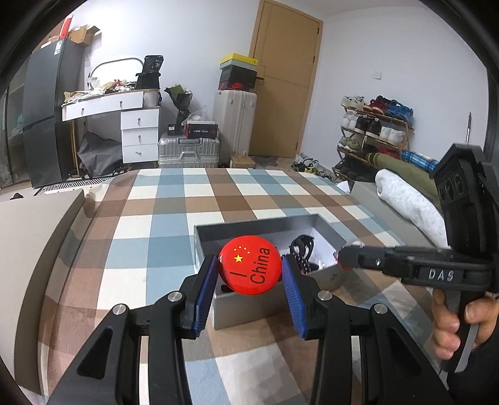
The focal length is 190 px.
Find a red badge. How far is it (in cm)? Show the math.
Location: (249, 269)
Endpoints: (246, 235), (253, 295)
Apparent size = √((253 - 246)² + (295 - 235)²) = 60 px
Physical size ≈ 4.0 cm
Depth = focal length · physical size / apparent size = 190 · 4.0 / 60 = 12.7 cm
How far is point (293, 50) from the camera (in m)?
1.668
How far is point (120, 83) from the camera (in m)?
1.098
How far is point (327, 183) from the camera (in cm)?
61.7
